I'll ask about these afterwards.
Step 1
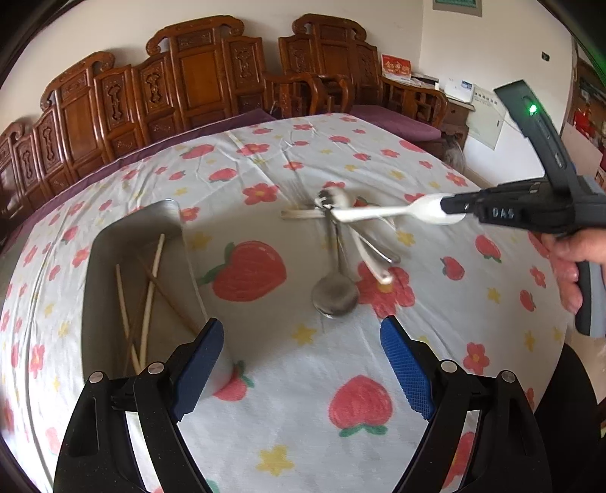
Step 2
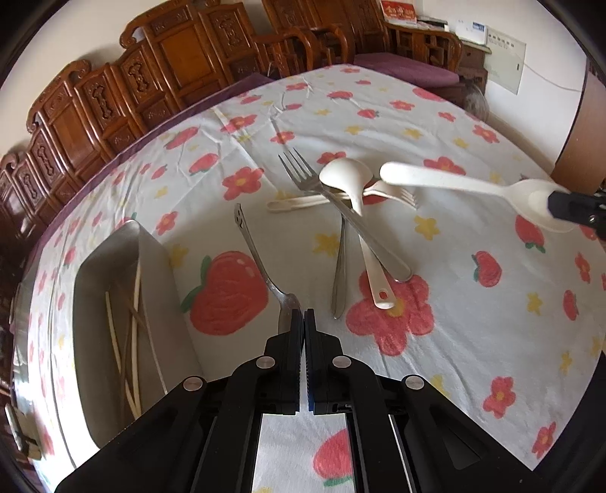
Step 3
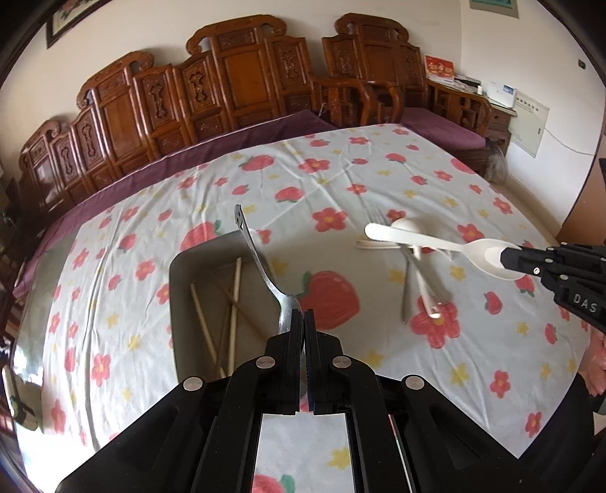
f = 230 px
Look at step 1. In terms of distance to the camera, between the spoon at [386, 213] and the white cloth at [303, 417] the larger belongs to the spoon.
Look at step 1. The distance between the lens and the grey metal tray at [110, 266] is twenty-two centimetres.
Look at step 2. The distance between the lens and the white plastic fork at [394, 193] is nineteen centimetres.
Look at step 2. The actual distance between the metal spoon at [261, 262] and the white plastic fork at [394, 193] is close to thirteen centimetres.
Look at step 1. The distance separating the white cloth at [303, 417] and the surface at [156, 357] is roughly fourteen centimetres.
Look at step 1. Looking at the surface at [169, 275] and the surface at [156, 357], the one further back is the surface at [169, 275].
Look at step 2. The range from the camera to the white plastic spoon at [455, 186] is twelve centimetres.
